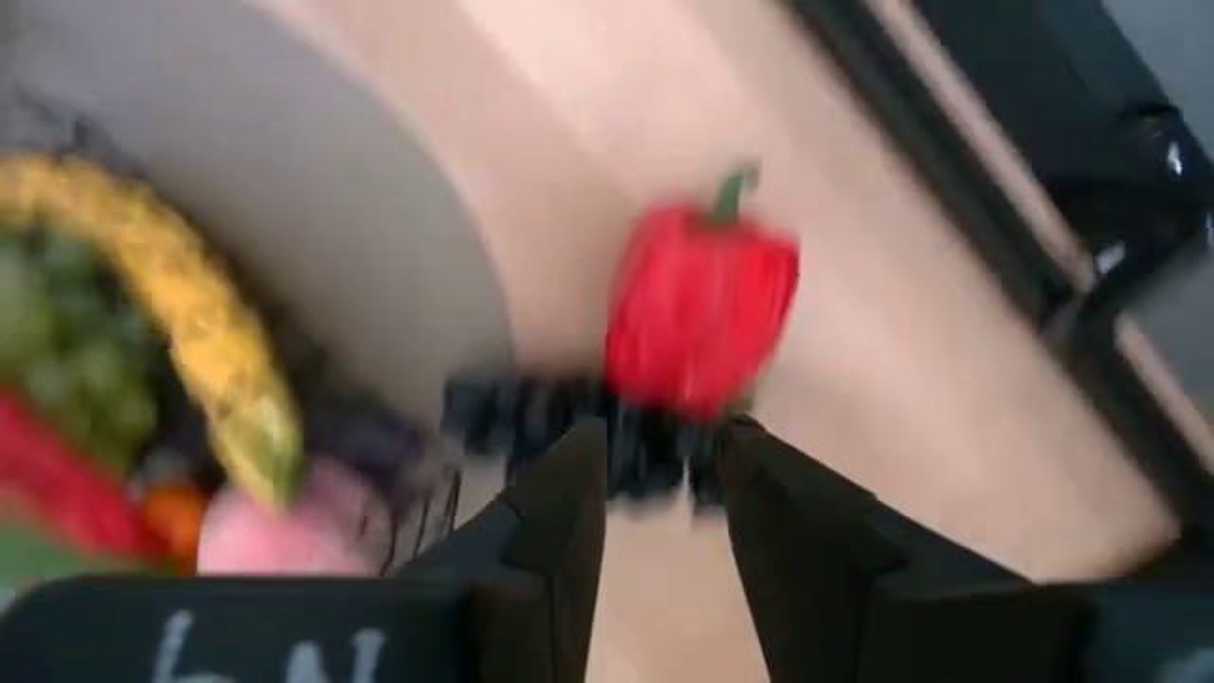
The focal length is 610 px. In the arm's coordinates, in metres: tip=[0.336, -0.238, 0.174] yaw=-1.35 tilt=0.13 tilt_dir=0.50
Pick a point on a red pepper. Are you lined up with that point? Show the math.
Red pepper: pixel (706, 281)
Where the gripper would land: (649, 310)
Error right in the picture ≈ 0.021 m
Error up in the picture ≈ 0.012 m
Picture right, in the arm's axes = (cos(yaw), sin(yaw)) = (cos(-1.35), sin(-1.35)) = (0.219, -0.976)
Picture up, in the arm's axes = (-sin(yaw), cos(yaw)) = (0.976, 0.219)
Move = error right × picture right + error up × picture up = 0.021 × (0.219, -0.976) + 0.012 × (0.976, 0.219) = (0.016, -0.018) m
Target = tip + move = (0.336, -0.238) + (0.016, -0.018) = (0.352, -0.256) m
Length of the move = √(0.016² + (-0.018)²) = 0.024 m
Lined up (within 0.02 m)? 0.024 ≥ 0.02, so no
